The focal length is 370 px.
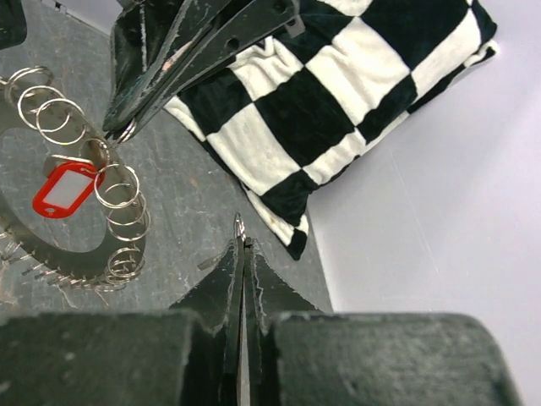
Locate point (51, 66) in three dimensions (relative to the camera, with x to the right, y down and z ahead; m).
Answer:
(-0.341, -0.213, 0.545)

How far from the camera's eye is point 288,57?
0.686m

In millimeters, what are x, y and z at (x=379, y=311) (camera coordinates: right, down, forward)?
(234, 234, 799)

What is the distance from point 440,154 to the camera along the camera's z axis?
79.5 centimetres

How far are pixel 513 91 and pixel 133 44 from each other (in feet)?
2.526

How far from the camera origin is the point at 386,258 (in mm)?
818

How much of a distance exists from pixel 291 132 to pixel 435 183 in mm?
333

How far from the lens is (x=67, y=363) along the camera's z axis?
0.030m

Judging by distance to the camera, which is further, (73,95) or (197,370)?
(73,95)

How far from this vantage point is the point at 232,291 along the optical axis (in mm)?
89

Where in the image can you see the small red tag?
[67, 189]

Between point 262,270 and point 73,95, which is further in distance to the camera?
point 73,95

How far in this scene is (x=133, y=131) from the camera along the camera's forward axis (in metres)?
0.182

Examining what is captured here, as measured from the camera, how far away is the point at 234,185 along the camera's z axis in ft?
2.498

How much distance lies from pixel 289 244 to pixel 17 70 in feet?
1.895

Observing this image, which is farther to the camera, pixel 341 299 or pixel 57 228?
pixel 341 299

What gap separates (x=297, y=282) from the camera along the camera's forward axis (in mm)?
784

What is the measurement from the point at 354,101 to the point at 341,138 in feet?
0.240
